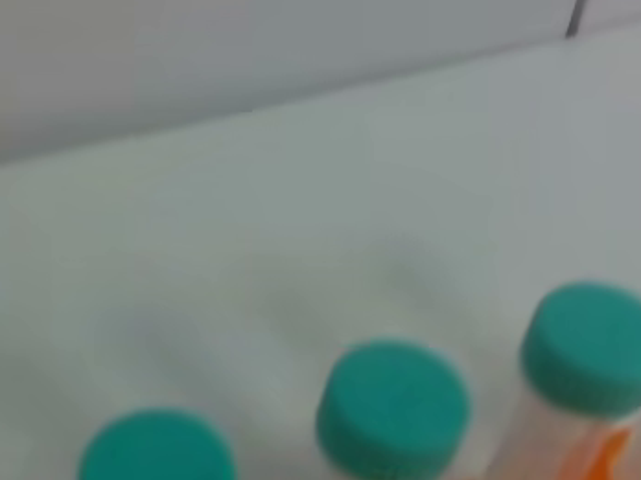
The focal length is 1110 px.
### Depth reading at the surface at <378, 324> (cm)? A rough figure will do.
31 cm

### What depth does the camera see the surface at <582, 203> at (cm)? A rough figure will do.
36 cm

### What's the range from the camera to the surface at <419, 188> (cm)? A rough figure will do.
36 cm

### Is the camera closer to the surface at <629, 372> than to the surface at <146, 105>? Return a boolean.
true

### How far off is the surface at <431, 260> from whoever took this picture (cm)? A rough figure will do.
33 cm

